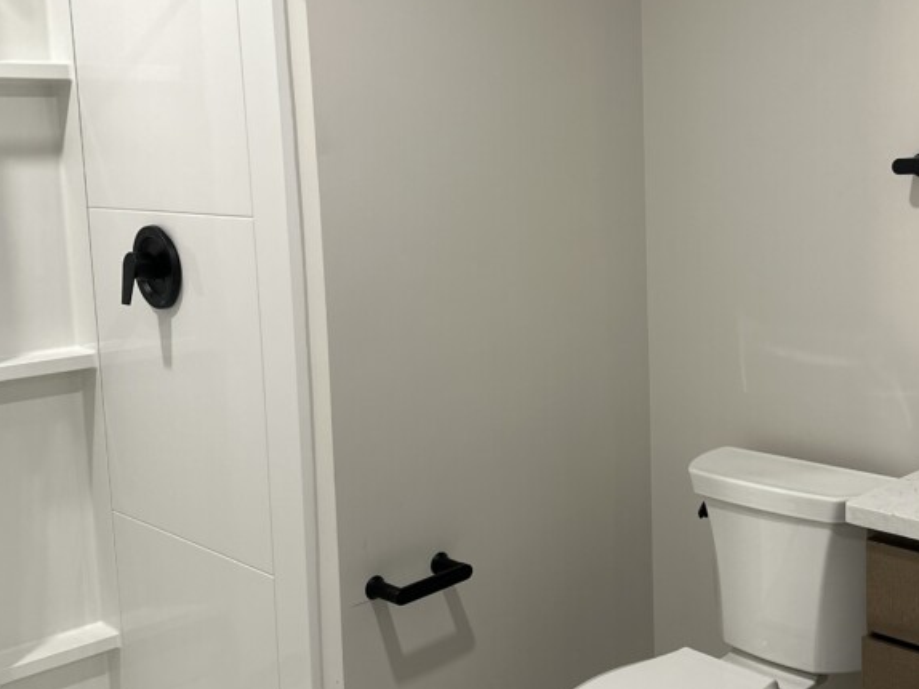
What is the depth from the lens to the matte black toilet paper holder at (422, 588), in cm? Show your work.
Edges: (367, 600), (468, 563)
Physical size parallel to the image plane ≈ 20.3 cm
Size in pixels = √((468 - 367)² + (600 - 563)²) = 108 px
Focal length ≈ 1200 px
Distance = focal length × physical size / size in pixels = 1200 × 20.3 / 108 = 225.6 cm
